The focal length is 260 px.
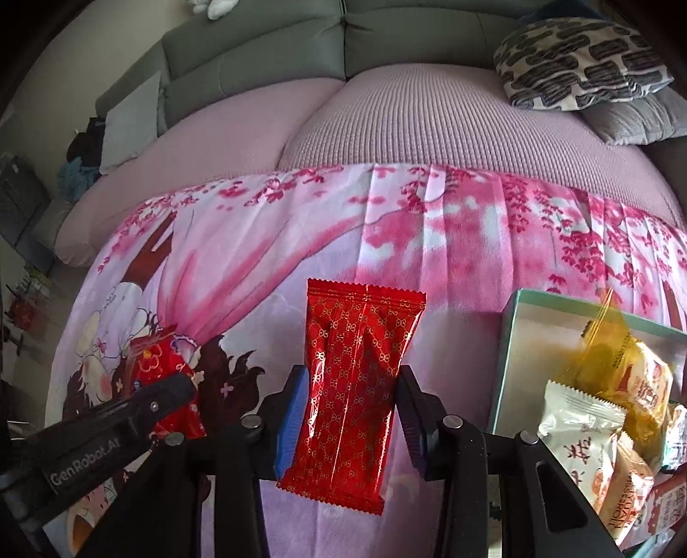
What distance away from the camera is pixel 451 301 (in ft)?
0.518

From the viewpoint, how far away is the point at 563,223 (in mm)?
169

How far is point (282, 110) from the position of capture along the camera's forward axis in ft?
1.411

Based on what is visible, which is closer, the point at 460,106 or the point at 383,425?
the point at 383,425

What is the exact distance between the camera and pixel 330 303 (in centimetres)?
12.4

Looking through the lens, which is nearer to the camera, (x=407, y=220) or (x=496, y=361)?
(x=496, y=361)

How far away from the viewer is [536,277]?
151 millimetres

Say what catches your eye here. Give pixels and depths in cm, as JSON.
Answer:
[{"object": "pink cartoon-print cloth", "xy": [266, 241], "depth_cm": 21.4}, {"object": "pink quilted sofa seat", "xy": [412, 125], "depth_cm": 26.8}, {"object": "open pale green cardboard box", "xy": [507, 356], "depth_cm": 10.9}]

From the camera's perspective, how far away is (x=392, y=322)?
0.117 m

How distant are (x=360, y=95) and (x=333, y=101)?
0.194 feet

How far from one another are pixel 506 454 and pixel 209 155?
0.534 meters

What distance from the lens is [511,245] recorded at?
0.548 feet

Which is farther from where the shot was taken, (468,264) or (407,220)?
(407,220)

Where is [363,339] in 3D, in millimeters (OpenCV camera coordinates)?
(6, 16, 115)

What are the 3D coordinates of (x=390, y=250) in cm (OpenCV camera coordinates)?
(3.0, -3.8, 18.6)

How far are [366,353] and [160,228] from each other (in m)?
0.313

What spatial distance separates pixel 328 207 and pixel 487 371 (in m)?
0.177

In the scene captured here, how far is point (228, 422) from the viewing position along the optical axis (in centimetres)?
14.7
